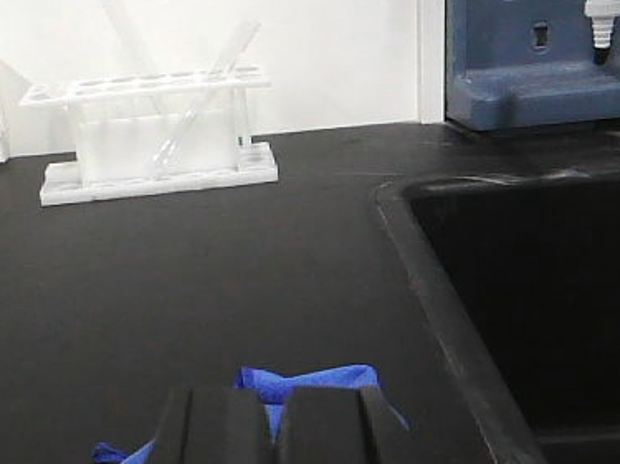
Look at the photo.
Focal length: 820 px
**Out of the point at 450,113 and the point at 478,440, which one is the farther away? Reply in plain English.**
the point at 450,113

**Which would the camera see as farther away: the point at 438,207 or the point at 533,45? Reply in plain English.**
My answer is the point at 533,45.

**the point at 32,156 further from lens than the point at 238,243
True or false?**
True.

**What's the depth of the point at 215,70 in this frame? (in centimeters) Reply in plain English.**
It's about 78.4 centimetres away.

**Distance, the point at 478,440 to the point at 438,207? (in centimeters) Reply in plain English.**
It's about 34.4 centimetres.

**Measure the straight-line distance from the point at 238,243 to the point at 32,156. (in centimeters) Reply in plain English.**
roughly 35.5 centimetres

